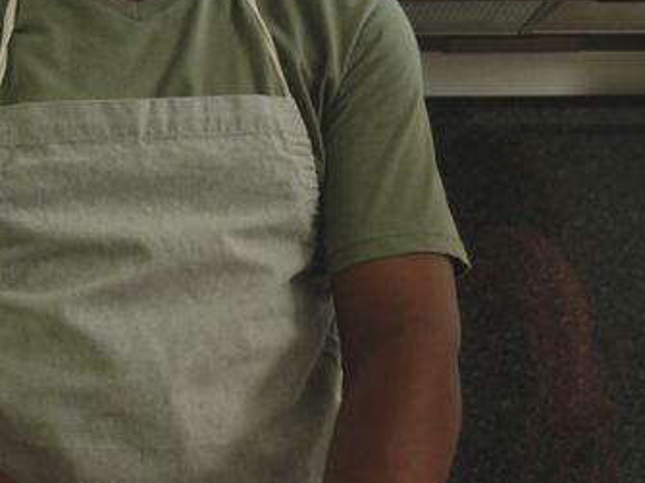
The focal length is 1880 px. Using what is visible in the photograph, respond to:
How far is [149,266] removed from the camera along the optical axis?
120cm

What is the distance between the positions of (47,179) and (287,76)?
0.17 m

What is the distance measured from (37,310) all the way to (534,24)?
134cm

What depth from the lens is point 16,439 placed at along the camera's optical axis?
120 cm

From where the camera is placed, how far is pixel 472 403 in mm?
2539

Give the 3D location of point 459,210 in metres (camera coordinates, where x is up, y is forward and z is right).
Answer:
(0.04, 2.56, 0.19)

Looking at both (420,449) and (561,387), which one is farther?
(561,387)

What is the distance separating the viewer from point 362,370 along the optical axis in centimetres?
118

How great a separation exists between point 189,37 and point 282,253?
0.53 ft

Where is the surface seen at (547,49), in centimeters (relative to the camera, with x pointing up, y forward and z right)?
(26, 254, 31)

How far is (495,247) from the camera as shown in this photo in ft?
8.40

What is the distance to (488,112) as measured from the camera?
8.40ft

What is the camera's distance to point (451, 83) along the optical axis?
8.31 ft

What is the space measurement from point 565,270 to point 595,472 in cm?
28

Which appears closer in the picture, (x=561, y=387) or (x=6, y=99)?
(x=6, y=99)

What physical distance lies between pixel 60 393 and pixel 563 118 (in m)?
1.49

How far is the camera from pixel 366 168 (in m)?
1.22

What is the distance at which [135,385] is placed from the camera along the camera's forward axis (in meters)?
1.18

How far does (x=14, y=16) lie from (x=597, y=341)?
145 centimetres

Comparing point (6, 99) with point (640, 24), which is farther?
point (640, 24)

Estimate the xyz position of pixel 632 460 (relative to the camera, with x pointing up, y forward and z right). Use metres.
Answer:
(-0.30, 2.56, 0.42)
